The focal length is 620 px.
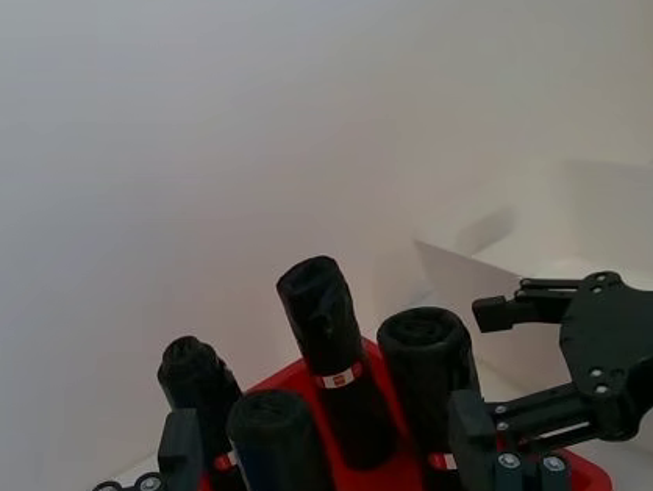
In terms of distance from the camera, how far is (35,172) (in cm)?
44.4

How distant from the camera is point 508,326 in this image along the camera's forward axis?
13.44 inches

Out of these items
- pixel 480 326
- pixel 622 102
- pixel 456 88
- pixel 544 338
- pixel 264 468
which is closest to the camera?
pixel 264 468

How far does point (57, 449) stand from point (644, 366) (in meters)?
0.440

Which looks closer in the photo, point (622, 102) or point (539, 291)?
point (539, 291)

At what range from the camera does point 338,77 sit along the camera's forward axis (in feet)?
1.837

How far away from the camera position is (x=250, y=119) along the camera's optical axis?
52.5cm

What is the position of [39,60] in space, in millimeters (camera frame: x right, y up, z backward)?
(-208, 134, -430)

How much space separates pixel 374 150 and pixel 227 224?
16.4 centimetres

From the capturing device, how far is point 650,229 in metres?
0.556

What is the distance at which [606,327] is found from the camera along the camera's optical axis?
0.278 meters

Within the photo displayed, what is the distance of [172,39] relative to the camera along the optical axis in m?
0.476

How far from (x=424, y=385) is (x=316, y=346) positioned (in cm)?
11.1

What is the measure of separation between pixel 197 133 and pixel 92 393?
0.757 ft

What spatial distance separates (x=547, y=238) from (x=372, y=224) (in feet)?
0.586

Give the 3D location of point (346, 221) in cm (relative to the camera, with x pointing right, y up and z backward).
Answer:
(1.8, 2.4, -59.9)

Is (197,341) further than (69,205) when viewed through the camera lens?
No

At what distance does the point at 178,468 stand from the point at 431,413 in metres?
0.178

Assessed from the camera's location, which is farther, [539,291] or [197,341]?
[197,341]

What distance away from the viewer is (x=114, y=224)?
0.484m

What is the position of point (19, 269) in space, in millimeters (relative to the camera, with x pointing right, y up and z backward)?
(-231, -18, -453)

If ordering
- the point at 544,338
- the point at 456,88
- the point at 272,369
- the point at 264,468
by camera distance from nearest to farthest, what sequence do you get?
the point at 264,468 → the point at 544,338 → the point at 272,369 → the point at 456,88

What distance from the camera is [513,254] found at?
2.031 feet
